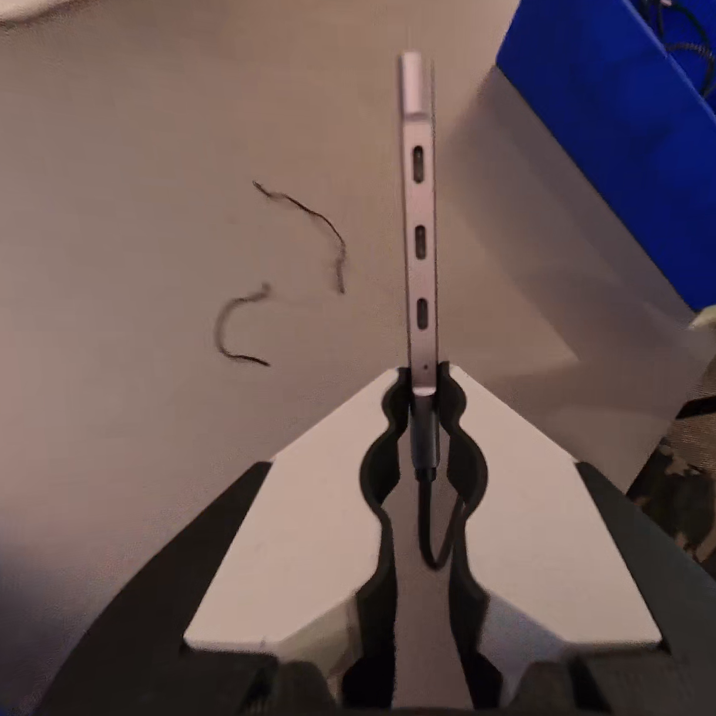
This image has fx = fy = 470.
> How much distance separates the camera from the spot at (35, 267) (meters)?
I'd estimate 0.284 m.
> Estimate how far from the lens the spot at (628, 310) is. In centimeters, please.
36.1 cm from the camera.
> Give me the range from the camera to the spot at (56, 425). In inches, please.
Roughly 10.3 in.
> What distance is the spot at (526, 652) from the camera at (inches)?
It's about 2.3 in away.
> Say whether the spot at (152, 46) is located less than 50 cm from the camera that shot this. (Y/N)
Y
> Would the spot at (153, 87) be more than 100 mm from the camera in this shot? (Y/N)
Y
